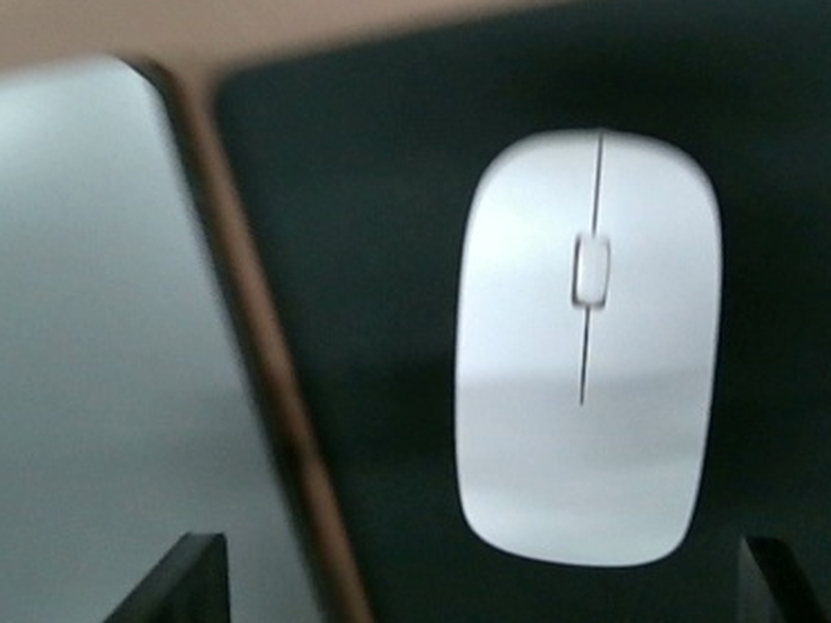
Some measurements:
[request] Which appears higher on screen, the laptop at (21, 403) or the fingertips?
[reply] the laptop at (21, 403)
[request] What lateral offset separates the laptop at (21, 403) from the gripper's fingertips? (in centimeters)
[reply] left 12.4
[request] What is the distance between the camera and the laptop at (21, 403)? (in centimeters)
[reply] 22.1
